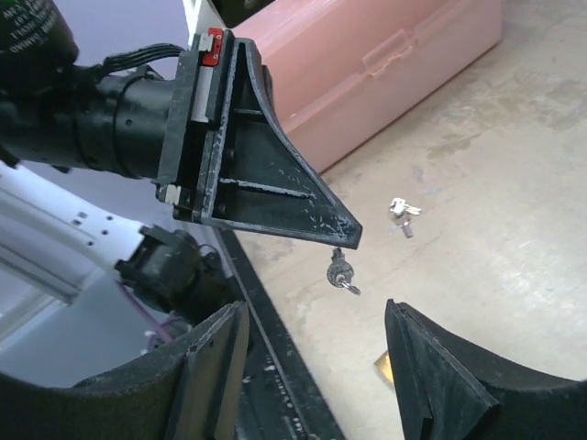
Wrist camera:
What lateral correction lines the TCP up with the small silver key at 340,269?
right 12 mm
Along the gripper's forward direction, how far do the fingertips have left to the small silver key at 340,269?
51 mm
